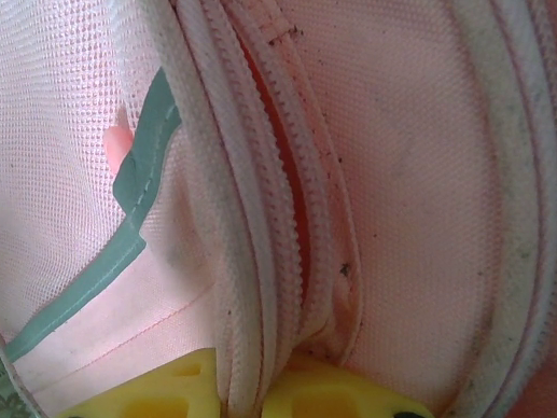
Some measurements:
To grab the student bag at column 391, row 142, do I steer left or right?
right
